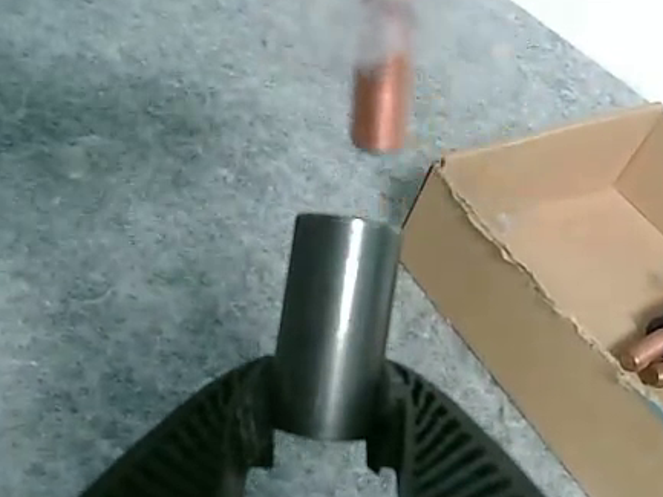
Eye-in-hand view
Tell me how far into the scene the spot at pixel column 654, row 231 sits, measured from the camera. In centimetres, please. Close to 34.4 centimetres.
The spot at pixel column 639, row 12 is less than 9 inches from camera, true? Nope
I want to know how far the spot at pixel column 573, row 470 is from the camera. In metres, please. It's 0.237 metres away.
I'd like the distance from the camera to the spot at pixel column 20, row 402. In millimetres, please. 205 millimetres or so.
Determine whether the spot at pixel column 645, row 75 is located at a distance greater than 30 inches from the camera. Nope
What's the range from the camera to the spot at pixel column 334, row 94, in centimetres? It's roughly 37.6 centimetres from the lens.
